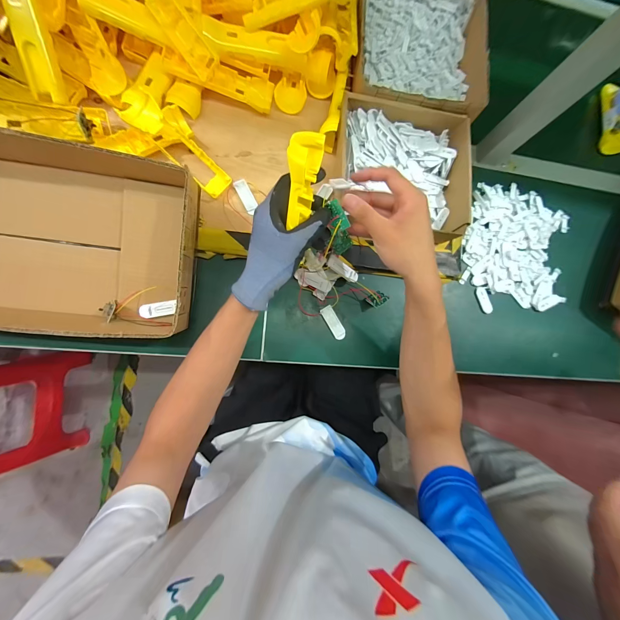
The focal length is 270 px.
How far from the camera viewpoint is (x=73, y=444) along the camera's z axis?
3.290 ft

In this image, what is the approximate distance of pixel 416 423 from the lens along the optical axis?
379 millimetres

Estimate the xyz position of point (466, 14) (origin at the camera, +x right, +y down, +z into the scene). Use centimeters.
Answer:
(28.1, -53.3, 48.3)

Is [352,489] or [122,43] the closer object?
[352,489]

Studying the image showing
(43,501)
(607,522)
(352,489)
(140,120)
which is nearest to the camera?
(607,522)

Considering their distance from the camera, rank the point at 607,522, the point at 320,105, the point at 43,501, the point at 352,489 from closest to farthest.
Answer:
1. the point at 607,522
2. the point at 352,489
3. the point at 320,105
4. the point at 43,501

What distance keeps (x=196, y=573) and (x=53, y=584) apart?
0.339 feet

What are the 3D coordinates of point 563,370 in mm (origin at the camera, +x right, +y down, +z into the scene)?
(468, 111, 495)

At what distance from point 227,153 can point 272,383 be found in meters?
0.413

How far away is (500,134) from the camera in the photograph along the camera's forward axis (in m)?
0.466

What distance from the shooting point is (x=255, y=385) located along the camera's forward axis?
1.741 ft

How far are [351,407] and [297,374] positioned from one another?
123 millimetres

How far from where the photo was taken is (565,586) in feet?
1.006

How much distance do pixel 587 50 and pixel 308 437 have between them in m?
0.672

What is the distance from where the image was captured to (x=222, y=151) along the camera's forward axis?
43.8 cm

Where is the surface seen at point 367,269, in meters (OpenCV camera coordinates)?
(0.101, -0.071, 0.470)

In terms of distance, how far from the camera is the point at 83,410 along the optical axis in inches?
40.40

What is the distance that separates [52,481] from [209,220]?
1247 millimetres

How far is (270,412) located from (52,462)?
105.6 centimetres

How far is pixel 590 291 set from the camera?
0.538 metres

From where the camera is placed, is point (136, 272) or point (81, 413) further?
point (81, 413)

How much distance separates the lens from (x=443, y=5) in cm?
47.2

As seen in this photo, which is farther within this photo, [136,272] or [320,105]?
[320,105]
